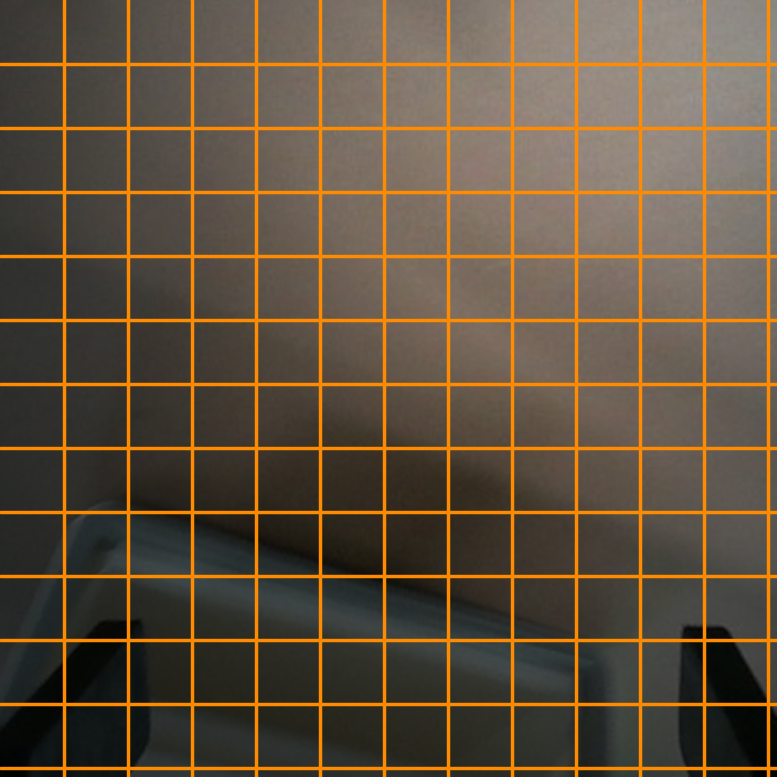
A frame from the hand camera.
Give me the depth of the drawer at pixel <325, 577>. About 45 centimetres
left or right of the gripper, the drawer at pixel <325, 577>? Left
